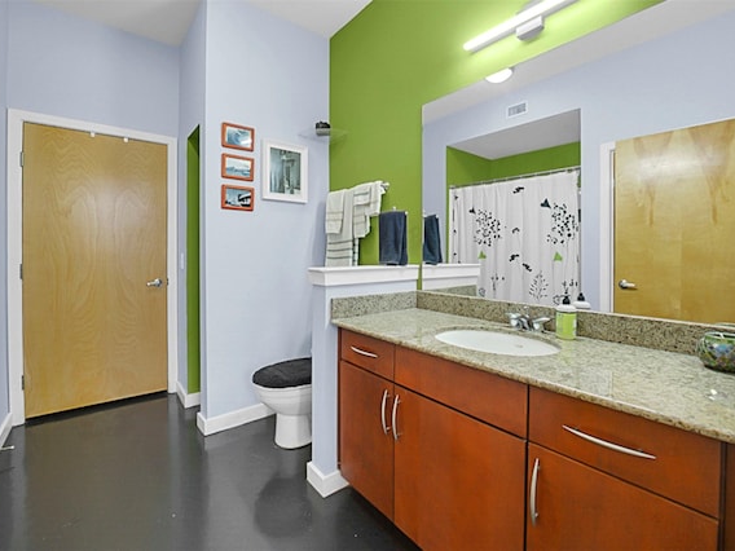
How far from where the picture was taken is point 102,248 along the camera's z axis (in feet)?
9.21

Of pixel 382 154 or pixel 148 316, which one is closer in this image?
pixel 382 154

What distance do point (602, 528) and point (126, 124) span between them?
3517 mm

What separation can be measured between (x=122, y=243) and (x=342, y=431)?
2.26 metres

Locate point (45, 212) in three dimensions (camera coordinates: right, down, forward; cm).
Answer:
(-219, -43, 261)

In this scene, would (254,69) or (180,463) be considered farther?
(254,69)

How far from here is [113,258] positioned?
285 cm

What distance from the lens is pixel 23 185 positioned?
2.54 m

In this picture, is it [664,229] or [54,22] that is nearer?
[664,229]

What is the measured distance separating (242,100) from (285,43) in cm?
58

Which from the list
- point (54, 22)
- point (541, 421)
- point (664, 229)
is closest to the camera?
point (541, 421)

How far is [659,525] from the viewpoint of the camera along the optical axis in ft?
2.55

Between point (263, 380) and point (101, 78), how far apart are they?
248 cm

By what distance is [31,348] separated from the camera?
8.51ft

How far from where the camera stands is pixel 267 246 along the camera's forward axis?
2683 mm

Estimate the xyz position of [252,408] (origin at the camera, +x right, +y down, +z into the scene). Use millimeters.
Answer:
(-794, 923, 2644)

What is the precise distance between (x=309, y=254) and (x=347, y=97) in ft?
3.84

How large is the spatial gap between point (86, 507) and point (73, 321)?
1.48 meters

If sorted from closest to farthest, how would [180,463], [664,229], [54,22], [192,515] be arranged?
1. [664,229]
2. [192,515]
3. [180,463]
4. [54,22]

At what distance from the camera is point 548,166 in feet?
5.07

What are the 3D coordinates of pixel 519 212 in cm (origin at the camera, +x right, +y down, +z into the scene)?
(68, -28, 168)

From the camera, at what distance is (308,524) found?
1.62m

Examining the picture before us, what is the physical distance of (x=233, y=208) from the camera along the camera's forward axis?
8.22 feet
